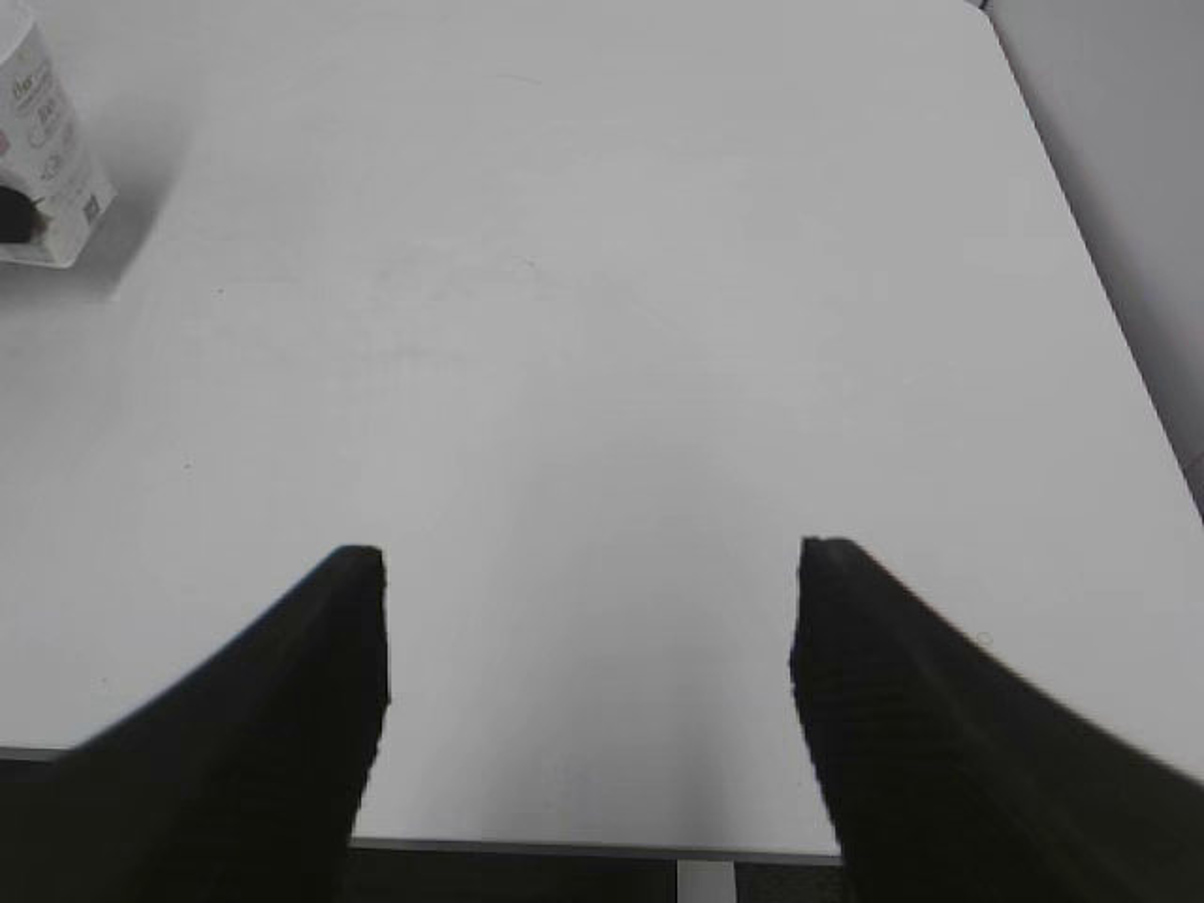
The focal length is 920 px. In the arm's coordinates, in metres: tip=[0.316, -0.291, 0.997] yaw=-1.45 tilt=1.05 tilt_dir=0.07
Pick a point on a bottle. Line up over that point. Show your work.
Bottle: pixel (47, 132)
Going straight down, the gripper lands at: (524, 898)
Error right in the image ≈ -0.214 m
Error up in the image ≈ 0.286 m
Image right, in the arm's axes = (cos(yaw), sin(yaw)) = (cos(-1.45), sin(-1.45)) = (0.121, -0.993)
Image up, in the arm's axes = (-sin(yaw), cos(yaw)) = (0.993, 0.121)
Move = error right × image right + error up × image up = -0.214 × (0.121, -0.993) + 0.286 × (0.993, 0.121) = (0.258, 0.247) m
Target = tip + move = (0.316, -0.291) + (0.258, 0.247) = (0.574, -0.044) m
Distance to move = √(0.258² + 0.247²) = 0.357 m
Lined up already (within 0.02 m)? 0.357 ≥ 0.02, so no
